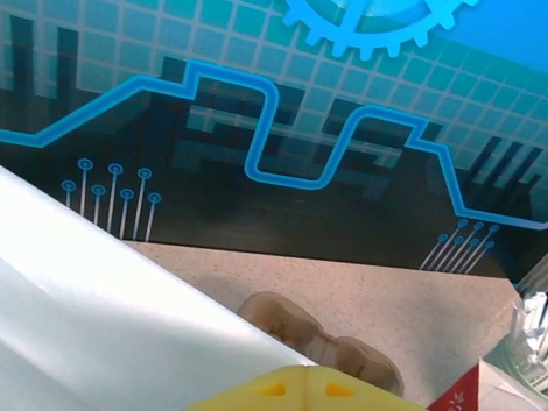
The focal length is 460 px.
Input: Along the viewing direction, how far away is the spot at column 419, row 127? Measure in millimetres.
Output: From where the picture was taken, the spot at column 419, row 127 is about 639 mm away.
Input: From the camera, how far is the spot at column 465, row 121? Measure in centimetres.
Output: The spot at column 465, row 121 has a depth from the camera of 64.3 cm.
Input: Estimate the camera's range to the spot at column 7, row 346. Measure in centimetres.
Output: From the lens, the spot at column 7, row 346 is about 12.0 cm away.
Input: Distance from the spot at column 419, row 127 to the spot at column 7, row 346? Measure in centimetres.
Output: As the crow flies, the spot at column 7, row 346 to the spot at column 419, row 127 is 60.7 cm.
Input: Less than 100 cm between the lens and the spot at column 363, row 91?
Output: Yes
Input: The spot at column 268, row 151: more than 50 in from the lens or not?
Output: No
